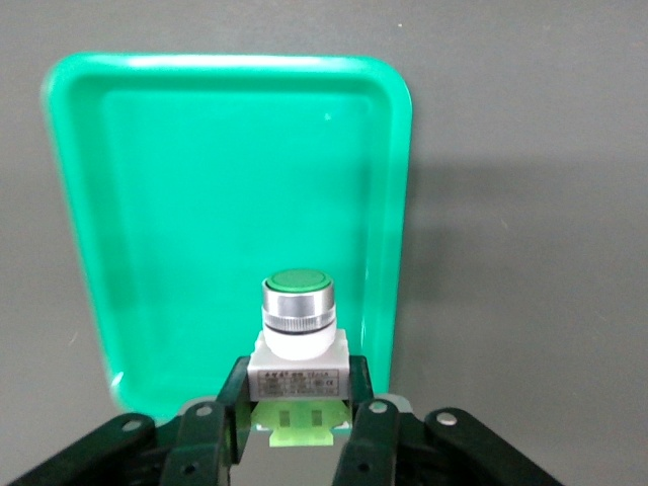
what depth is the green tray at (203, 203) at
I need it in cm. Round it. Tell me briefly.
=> I'd estimate 34 cm.
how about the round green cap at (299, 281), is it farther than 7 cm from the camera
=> Yes.
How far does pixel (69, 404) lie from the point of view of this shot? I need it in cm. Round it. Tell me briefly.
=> Somewhere near 43 cm.
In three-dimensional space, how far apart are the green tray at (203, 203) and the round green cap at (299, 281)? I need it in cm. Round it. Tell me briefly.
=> Just about 22 cm.
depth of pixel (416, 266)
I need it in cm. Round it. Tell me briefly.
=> 35 cm or so.
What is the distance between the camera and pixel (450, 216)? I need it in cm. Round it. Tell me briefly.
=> Looks like 33 cm.
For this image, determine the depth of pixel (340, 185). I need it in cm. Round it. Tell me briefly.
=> Close to 32 cm.
